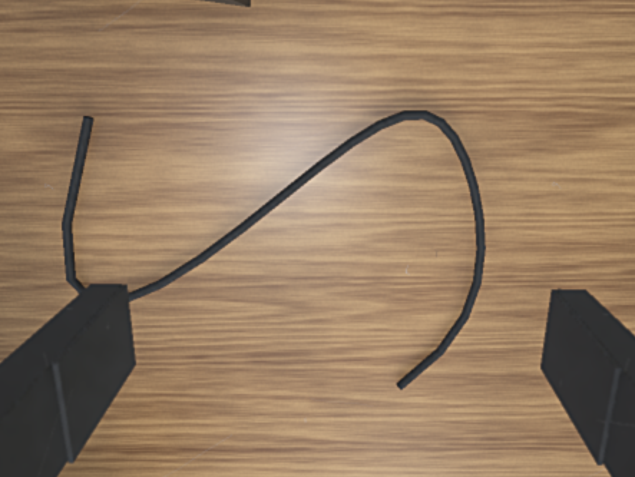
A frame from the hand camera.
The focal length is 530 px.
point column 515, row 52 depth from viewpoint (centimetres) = 15.7
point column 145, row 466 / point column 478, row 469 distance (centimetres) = 12.8
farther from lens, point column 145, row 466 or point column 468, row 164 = point column 145, row 466
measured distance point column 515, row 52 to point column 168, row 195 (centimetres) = 12.0
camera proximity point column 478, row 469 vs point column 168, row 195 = point column 168, row 195
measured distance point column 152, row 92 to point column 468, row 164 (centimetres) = 10.2
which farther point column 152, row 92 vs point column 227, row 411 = point column 227, row 411
